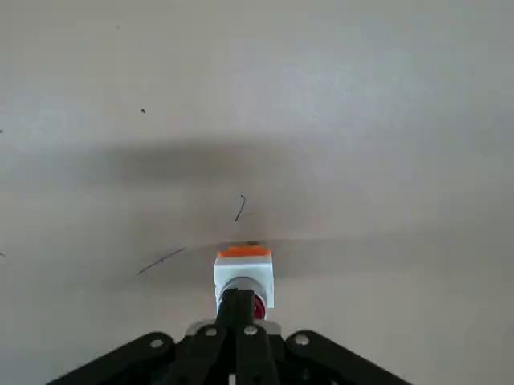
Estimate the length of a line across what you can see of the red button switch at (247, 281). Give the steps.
Real size ~ 3.6 cm
Edge pixels: (214, 281), (273, 281)
Apparent size = 273 - 214 = 59 px
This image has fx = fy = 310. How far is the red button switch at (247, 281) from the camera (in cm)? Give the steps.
Depth = focal length * real size / apparent size = 310 * 3.6 / 59 = 18.9 cm
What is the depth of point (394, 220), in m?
0.234
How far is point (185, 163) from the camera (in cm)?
22.5
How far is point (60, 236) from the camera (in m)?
0.236
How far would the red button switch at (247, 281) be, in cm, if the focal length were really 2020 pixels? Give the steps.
Depth = focal length * real size / apparent size = 2020 * 3.6 / 59 = 123.3 cm
